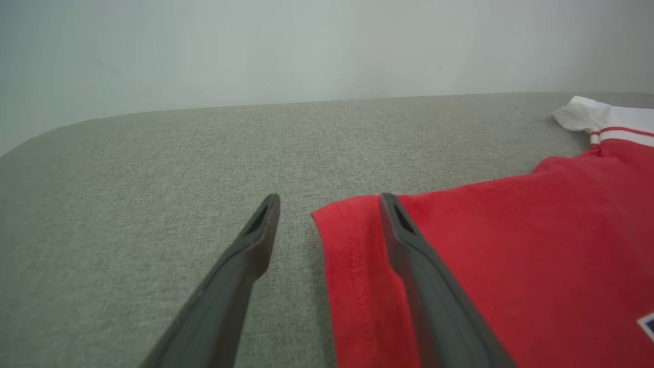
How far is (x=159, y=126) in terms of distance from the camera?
252 millimetres

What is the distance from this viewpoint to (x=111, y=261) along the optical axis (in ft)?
0.422

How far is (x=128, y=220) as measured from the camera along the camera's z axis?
5.87 inches

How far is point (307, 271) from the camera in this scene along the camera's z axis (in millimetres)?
125

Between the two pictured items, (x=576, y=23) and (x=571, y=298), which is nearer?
(x=571, y=298)

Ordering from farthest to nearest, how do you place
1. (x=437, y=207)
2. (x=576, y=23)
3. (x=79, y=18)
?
(x=576, y=23) > (x=79, y=18) > (x=437, y=207)

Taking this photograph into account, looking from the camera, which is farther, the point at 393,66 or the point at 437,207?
the point at 393,66

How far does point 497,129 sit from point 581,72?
0.502 m

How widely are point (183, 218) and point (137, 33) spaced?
1.201 feet

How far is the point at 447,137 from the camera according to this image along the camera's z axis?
0.223 meters

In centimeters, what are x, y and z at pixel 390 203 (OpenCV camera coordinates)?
(2.5, 1.0, 9.4)

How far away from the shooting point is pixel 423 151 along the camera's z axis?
20.2 centimetres

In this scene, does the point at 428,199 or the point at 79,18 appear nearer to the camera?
the point at 428,199

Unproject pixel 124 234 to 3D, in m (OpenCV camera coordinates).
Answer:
(-0.115, 0.033, 0.141)

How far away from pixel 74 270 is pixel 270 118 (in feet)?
0.631

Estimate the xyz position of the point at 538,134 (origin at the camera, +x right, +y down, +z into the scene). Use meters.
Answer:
(0.212, -0.043, 0.235)

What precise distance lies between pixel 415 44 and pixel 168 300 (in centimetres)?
48.1

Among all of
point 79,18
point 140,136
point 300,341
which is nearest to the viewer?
point 300,341

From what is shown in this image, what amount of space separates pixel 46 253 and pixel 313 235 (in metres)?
0.152

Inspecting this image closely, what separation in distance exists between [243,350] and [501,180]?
17.3cm

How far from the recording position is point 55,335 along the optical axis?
0.102m

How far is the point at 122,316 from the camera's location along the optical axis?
0.109 meters

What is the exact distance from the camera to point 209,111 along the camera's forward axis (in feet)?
0.960
